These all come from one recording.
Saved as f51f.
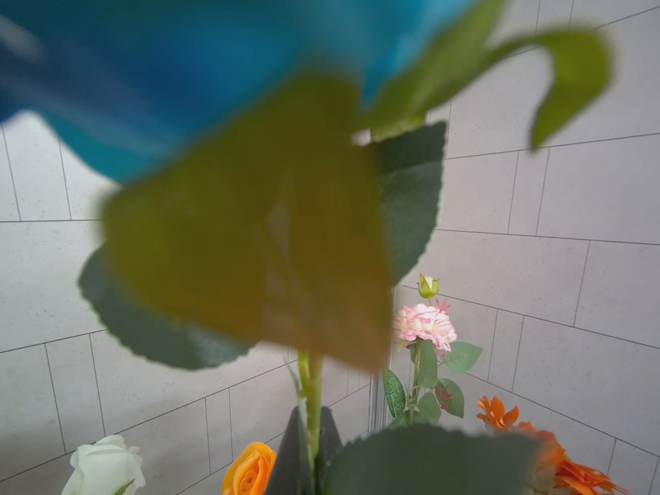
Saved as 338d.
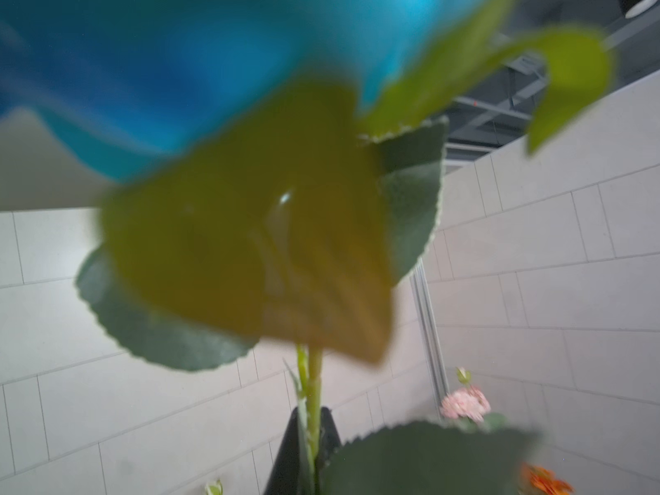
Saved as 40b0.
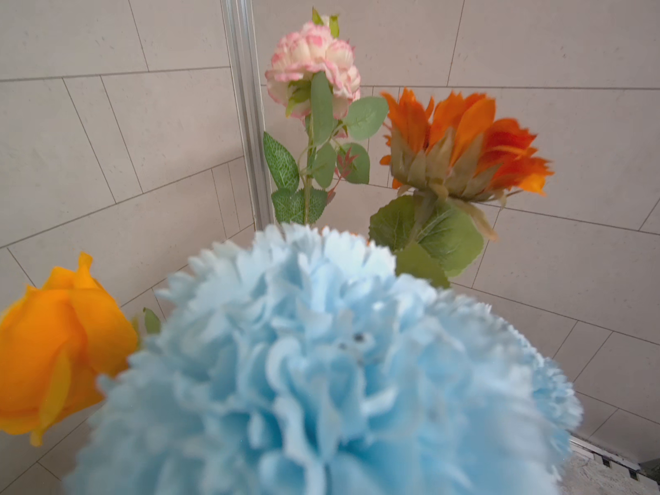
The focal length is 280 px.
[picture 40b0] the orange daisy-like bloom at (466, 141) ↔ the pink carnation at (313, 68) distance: 13.1 cm
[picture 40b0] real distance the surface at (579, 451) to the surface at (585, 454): 1.0 cm
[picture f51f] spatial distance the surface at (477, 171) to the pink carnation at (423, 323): 30.5 cm
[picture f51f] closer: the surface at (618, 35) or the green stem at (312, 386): the green stem at (312, 386)
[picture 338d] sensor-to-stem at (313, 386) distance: 9.1 cm
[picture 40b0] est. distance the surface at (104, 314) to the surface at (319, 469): 12.0 cm
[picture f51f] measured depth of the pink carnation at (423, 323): 31.8 cm
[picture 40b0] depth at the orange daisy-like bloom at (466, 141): 13.1 cm
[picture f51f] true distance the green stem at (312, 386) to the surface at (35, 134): 35.1 cm
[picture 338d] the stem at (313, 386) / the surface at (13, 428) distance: 58.2 cm
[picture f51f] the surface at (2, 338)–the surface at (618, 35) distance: 76.1 cm
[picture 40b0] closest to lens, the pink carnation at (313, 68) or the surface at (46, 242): the pink carnation at (313, 68)
